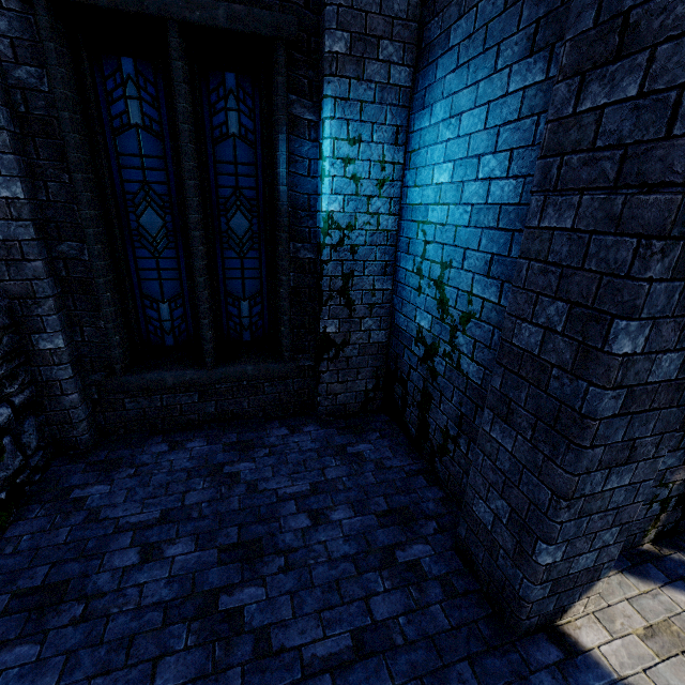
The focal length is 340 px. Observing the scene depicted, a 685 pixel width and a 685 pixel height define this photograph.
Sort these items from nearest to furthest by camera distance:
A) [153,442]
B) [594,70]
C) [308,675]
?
[594,70]
[308,675]
[153,442]

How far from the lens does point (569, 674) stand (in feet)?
7.62

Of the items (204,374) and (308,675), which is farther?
(204,374)

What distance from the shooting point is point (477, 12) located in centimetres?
286

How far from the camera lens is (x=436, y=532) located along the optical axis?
3.31m

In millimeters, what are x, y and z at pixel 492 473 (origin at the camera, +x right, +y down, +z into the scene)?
(1146, 999, 2609)

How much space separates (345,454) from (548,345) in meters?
2.91

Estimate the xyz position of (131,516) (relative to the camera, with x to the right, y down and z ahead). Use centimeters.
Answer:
(-206, 170, 334)

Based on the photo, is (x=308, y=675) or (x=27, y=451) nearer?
(x=308, y=675)

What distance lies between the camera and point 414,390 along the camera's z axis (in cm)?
437

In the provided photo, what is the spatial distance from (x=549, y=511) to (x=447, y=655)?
1.29 m

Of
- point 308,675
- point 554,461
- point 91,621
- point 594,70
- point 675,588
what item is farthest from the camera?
point 675,588

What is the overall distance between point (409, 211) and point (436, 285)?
110cm

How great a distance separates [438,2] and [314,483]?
16.7 ft

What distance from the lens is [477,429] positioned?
3215 millimetres

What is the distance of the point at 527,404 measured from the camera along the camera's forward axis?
225cm

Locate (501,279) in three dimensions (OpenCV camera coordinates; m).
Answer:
(1.30, -0.51, 2.80)

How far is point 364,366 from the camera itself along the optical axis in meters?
4.86

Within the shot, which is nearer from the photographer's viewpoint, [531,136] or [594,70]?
[594,70]

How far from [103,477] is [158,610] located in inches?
71.6

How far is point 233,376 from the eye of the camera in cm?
452

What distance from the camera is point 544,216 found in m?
2.03

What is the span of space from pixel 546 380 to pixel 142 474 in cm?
411
